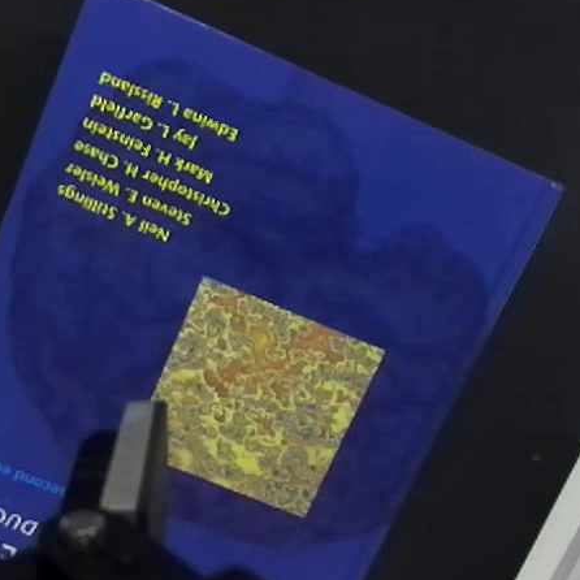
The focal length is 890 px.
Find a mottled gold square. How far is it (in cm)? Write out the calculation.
Pixel: (264, 381)
Opposite edges: (167, 362), (344, 435)
Span in pixels = √((344 − 167)² + (435 − 362)²) = 191 px
Physical span ≈ 7.4 cm
Depth = focal length × physical span / span in pixels = 890 × 7.4 / 191 = 34.5 cm
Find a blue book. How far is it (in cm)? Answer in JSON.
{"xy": [264, 245], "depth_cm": 32.5}
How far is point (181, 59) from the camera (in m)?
0.31
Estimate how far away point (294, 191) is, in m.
0.32
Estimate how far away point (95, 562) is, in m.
0.11
